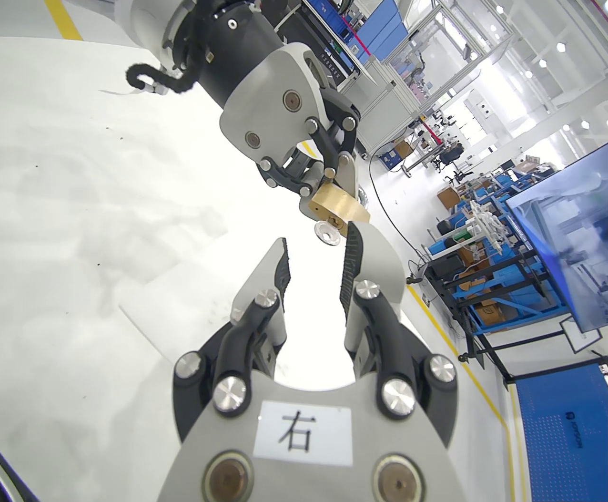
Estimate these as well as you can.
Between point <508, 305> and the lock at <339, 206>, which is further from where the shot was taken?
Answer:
point <508, 305>
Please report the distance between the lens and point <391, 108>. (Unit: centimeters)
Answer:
roughly 287.5 centimeters
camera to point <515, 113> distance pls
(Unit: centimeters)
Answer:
roughly 486.0 centimeters
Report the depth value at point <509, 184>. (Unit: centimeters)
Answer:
roughly 473.0 centimeters
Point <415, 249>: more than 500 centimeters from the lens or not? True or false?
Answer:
false
